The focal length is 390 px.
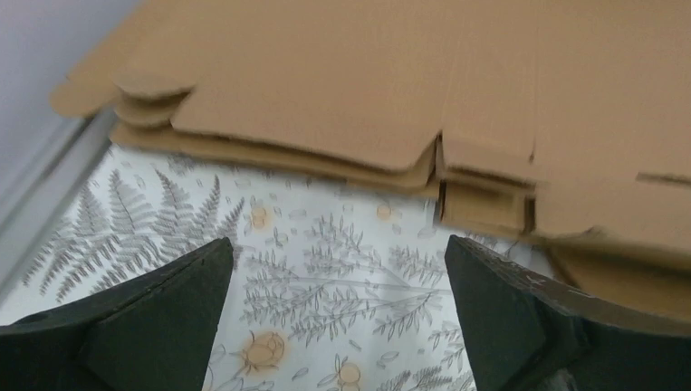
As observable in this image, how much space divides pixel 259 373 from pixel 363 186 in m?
0.117

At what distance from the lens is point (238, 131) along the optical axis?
23.9cm

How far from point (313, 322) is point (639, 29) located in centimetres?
35.2

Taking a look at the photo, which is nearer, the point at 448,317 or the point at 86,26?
the point at 448,317

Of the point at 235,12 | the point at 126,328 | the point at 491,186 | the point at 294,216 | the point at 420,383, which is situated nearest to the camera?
the point at 126,328

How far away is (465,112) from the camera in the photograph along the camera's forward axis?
26.6cm

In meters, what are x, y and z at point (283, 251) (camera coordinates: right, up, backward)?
(-0.036, -0.033, -0.229)

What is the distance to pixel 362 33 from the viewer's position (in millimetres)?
320

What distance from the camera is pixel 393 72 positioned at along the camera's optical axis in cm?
29.1

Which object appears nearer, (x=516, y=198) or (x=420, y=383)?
(x=420, y=383)

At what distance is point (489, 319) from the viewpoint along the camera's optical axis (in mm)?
106

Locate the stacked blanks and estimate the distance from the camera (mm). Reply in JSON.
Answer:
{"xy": [365, 67], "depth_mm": 294}

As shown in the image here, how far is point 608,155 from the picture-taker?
0.242m

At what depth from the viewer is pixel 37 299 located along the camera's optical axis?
0.707 feet

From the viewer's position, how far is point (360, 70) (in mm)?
292

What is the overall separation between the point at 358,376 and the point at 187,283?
11.6cm

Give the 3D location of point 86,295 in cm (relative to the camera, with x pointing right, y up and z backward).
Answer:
(-14.6, -5.6, -21.6)

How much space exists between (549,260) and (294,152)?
0.523ft
